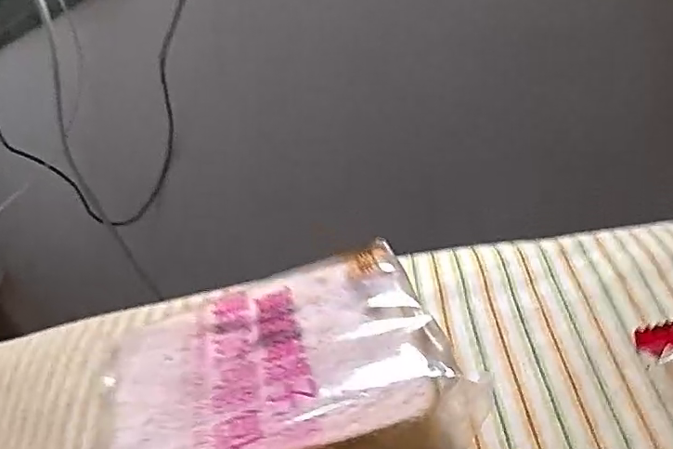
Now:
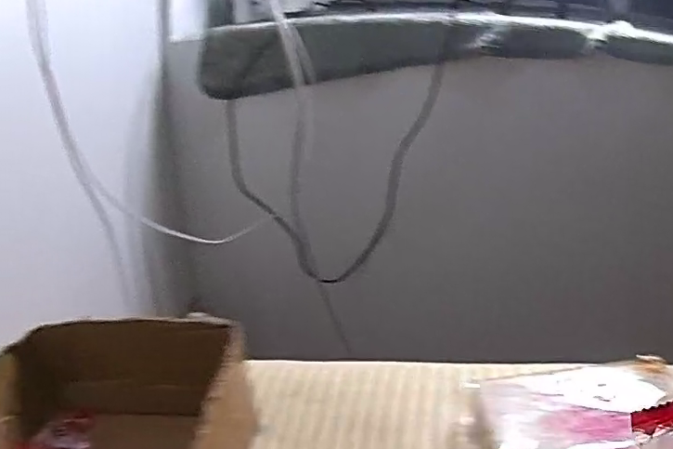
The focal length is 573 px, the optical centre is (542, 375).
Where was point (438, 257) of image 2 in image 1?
[235, 169]
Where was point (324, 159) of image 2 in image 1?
[90, 89]
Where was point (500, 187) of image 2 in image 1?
[289, 71]
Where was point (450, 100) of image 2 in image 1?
out of view
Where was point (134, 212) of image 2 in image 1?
out of view
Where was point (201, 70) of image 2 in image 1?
out of view
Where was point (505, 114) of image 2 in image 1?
out of view
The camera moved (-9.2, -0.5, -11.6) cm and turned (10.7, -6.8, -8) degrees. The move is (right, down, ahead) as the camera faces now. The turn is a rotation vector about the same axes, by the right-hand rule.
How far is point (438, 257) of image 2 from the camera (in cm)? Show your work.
In image 1: (235, 169)
Lens distortion: too large to triangulate
Depth ≈ 65.2 cm
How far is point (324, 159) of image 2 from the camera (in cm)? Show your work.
In image 1: (90, 89)
Lens distortion: too large to triangulate
Depth ≈ 55.2 cm
